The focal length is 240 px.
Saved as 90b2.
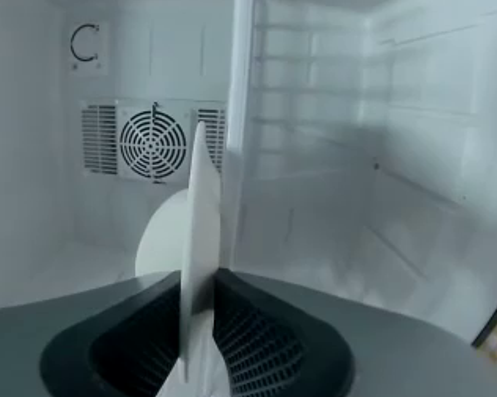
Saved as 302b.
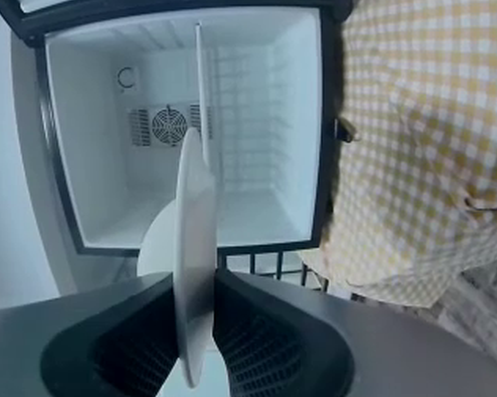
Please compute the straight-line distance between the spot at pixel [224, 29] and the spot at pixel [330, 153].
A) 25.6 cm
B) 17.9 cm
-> A
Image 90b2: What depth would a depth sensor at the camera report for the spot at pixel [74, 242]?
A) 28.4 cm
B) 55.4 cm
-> A
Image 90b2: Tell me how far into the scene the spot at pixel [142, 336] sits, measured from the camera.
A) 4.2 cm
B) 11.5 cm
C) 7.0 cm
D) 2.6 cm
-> C
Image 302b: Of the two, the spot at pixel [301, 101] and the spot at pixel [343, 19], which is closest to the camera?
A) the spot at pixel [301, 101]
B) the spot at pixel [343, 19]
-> B
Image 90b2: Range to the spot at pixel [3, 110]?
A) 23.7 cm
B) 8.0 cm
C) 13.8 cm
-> C
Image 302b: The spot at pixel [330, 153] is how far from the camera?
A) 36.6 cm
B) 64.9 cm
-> A
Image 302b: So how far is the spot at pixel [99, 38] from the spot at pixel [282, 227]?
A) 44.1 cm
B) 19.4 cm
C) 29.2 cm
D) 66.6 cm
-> A
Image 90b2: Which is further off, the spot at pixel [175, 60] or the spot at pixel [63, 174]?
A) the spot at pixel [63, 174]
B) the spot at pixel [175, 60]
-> A
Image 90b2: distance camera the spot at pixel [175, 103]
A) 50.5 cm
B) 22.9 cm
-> B
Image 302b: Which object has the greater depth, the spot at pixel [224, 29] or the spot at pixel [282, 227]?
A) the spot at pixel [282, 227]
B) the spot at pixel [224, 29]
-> A
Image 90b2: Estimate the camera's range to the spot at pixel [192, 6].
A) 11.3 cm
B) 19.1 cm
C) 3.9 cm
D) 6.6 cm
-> B
